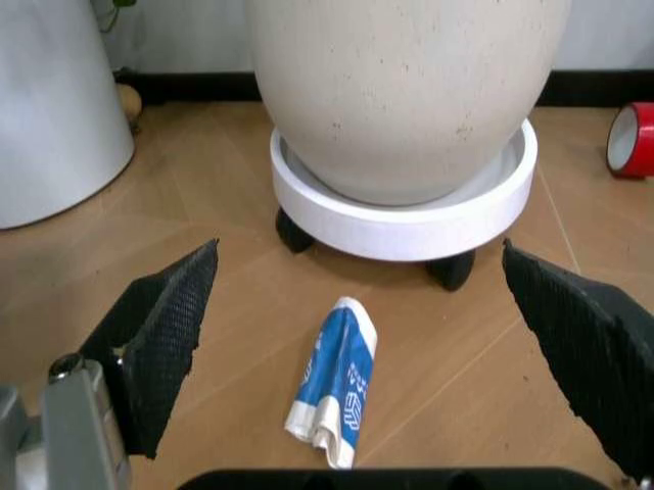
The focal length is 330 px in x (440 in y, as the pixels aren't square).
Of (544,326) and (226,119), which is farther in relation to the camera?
(226,119)

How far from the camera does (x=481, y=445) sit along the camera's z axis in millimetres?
320

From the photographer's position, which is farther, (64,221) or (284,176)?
(64,221)

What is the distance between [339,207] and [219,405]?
220 millimetres

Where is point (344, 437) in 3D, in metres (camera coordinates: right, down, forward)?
(0.020, 0.136, 0.311)

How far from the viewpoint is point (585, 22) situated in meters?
0.68

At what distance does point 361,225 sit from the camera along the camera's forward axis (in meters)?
0.39

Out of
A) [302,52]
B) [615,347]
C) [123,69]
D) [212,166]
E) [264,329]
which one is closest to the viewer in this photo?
[615,347]

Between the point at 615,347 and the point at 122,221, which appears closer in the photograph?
the point at 615,347

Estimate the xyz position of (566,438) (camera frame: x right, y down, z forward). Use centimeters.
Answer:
(23.7, 14.1, 31.7)

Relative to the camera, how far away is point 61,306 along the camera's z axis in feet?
1.61

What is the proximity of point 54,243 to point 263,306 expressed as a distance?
430 mm

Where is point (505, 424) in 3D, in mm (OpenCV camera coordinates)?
(184, 135, 329)

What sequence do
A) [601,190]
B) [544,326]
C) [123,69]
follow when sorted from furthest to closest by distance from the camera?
[123,69]
[601,190]
[544,326]

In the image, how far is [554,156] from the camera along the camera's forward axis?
62.3cm

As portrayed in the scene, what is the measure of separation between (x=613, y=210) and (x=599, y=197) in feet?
0.10

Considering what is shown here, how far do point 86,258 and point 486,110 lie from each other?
621mm

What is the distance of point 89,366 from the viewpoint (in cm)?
7.0

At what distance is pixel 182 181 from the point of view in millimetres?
693

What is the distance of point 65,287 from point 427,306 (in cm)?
55.0

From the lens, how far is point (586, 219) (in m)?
0.51

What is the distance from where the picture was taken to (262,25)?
0.35m

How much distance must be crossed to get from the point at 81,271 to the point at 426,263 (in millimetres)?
552
